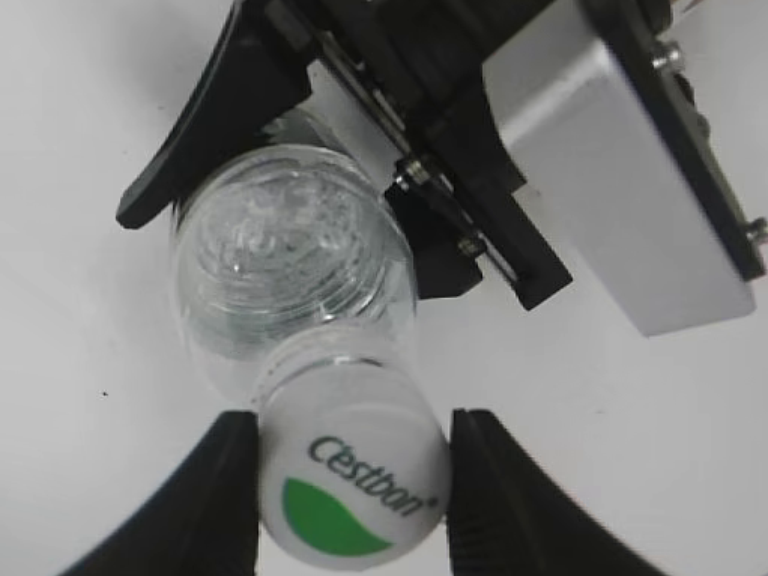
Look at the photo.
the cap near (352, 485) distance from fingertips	0.3 centimetres
